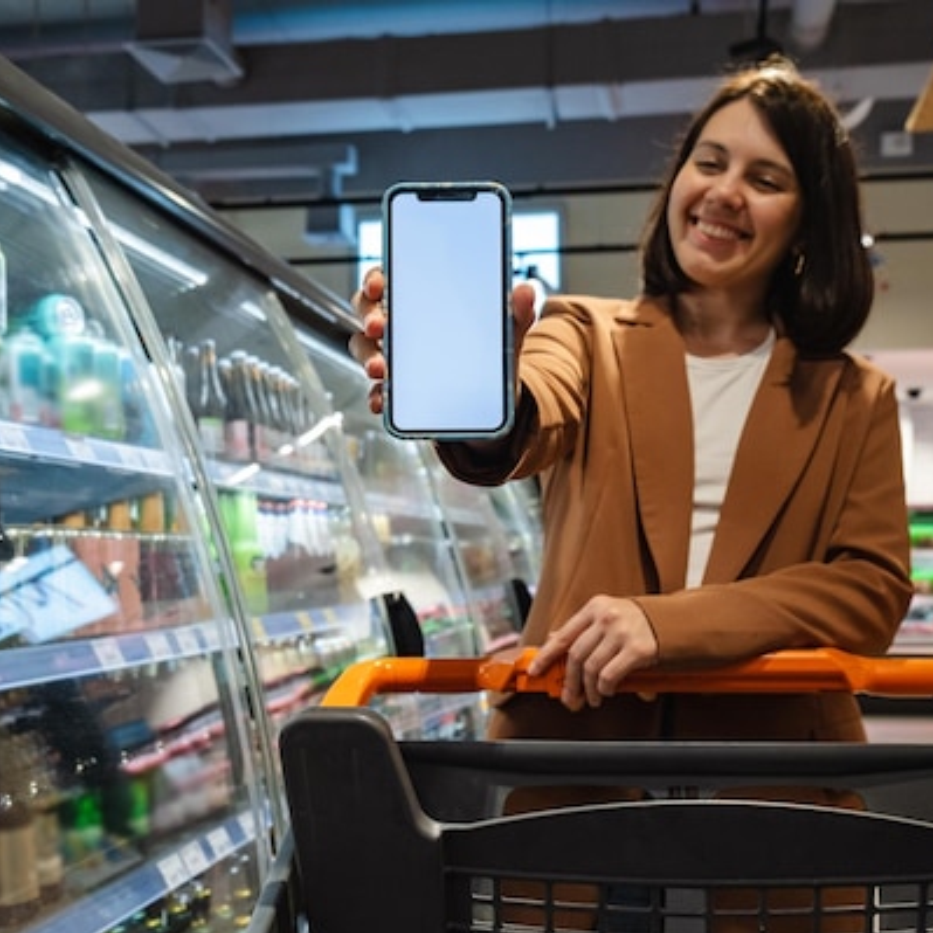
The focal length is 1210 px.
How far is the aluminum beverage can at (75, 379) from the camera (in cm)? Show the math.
Opposite edges: (71, 334), (85, 435)
Real span: about 19.4 cm
Apparent span = sqrt((85 - 71)^2 + (435 - 334)^2) = 102 px
Depth = focal length * real span / apparent span = 1210 * 19.4 / 102 = 230.1 cm
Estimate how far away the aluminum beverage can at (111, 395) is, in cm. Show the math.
Opposite edges: (104, 338), (112, 440)
Real span: about 19.9 cm
Apparent span = sqrt((112 - 104)^2 + (440 - 338)^2) = 102 px
Depth = focal length * real span / apparent span = 1210 * 19.9 / 102 = 236.1 cm
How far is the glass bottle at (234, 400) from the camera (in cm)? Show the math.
Opposite edges: (234, 351), (243, 462)
Real span: about 29.0 cm
Apparent span = sqrt((243 - 234)^2 + (462 - 351)^2) = 111 px
Depth = focal length * real span / apparent span = 1210 * 29.0 / 111 = 316.1 cm
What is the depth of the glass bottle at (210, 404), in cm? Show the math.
Opposite edges: (209, 339), (212, 452)
Real span: about 28.2 cm
Apparent span = sqrt((212 - 209)^2 + (452 - 339)^2) = 113 px
Depth = focal length * real span / apparent span = 1210 * 28.2 / 113 = 302.0 cm
